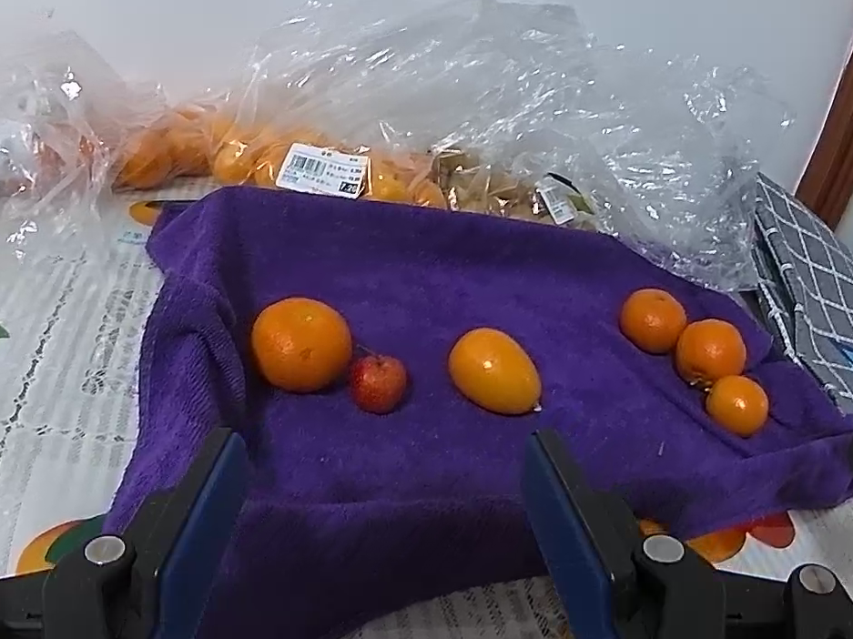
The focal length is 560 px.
**Question:** Given a 10 mm finger opening, is the small red fruit at (378, 384) too wide?
**Answer:** yep

**Question:** Tell me whether the oval orange fruit at (493, 370) needs to go down or up in the image to reach the purple towel at (439, 484).
**Answer:** down

**Question:** In the frame, which way do you look from the small red fruit at (378, 384) to find the purple towel at (439, 484): down or up?
**Answer:** down

